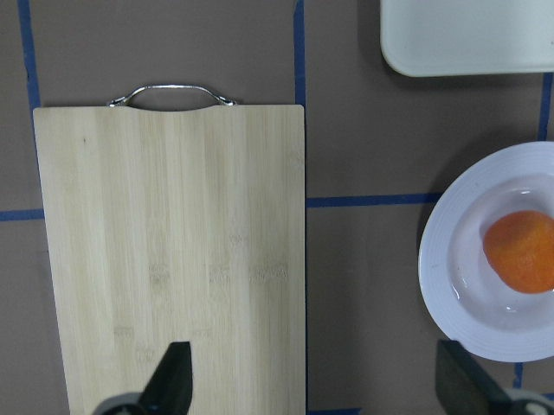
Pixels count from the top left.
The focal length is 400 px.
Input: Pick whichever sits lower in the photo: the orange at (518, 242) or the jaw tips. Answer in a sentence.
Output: In the photo, the jaw tips appear lower than the orange at (518, 242).
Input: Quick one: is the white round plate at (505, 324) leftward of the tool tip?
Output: No
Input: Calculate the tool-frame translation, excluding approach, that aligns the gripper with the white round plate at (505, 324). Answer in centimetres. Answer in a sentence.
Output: The in-plane displacement from the gripper axis to the white round plate at (505, 324) amounts to 21.6 centimetres right and 8.9 centimetres down.
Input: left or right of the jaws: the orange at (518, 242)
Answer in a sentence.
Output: To reach the orange at (518, 242), the hand has to go right.
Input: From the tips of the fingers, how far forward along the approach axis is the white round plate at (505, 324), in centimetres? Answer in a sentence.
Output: In the pointing direction, the distance still to close between the jaws and the white round plate at (505, 324) is 24.3 centimetres.
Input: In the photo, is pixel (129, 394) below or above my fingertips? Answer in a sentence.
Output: In the photo, pixel (129, 394) is below the fingertips.
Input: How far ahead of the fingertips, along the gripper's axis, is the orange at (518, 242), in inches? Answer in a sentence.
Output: Counting only the direction the gripper points, the orange at (518, 242) is ahead of the jaw tips by 8.1 inches.
